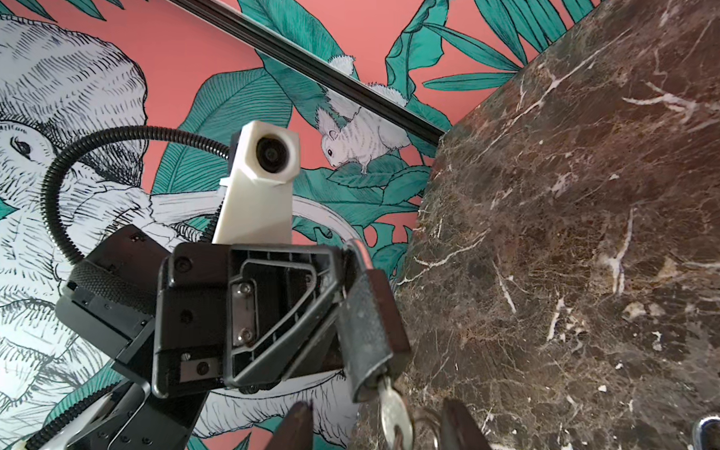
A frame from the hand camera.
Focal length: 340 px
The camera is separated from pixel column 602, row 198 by 307mm.
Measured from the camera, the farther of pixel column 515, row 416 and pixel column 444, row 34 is pixel column 444, row 34.
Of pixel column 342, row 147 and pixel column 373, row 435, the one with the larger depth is pixel column 342, row 147.
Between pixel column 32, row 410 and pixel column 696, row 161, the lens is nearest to pixel column 696, row 161.
